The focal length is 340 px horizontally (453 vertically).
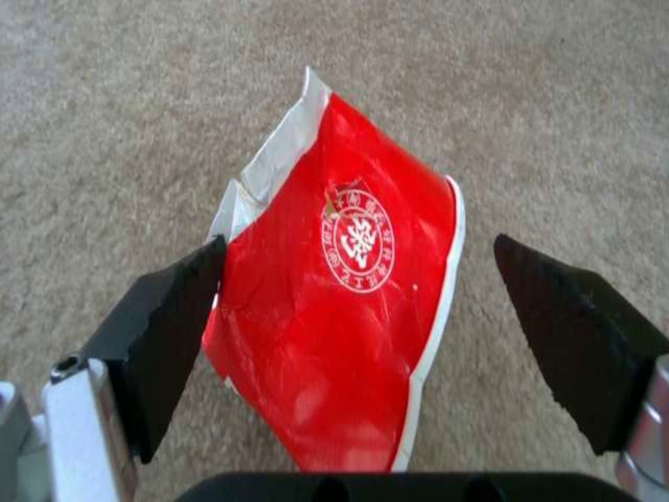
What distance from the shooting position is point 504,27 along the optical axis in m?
0.283

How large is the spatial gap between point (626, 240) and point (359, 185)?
169mm

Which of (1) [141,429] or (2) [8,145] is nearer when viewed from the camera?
(1) [141,429]

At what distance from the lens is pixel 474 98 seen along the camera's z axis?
236mm

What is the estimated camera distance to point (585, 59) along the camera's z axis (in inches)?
10.71

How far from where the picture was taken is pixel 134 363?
7.1 cm

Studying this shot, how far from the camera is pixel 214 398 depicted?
0.142 m

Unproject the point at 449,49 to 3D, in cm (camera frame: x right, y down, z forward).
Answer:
(9.0, -11.9, 26.0)

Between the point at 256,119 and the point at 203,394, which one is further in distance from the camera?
the point at 256,119

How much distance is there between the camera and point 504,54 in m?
0.265

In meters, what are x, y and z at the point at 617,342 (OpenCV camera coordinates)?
(0.064, 0.015, 0.075)

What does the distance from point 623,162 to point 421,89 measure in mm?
138

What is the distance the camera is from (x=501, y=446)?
14.1 cm

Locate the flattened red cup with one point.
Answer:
[341,305]

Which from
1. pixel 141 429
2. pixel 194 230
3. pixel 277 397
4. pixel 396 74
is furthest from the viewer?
pixel 396 74

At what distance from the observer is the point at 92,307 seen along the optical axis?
0.495 ft

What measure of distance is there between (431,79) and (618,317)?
19.4 cm

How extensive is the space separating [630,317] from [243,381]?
0.112 metres
